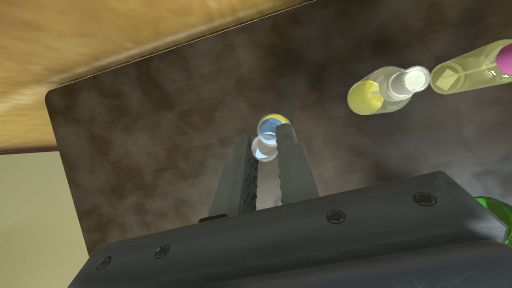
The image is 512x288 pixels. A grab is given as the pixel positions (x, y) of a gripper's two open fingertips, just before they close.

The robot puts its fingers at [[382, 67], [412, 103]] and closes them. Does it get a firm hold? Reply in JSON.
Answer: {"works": true}

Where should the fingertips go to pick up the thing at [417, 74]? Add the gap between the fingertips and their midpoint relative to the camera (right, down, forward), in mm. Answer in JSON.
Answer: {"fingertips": [[384, 61], [402, 114]], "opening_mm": 44, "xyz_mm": [108, -44, 180]}

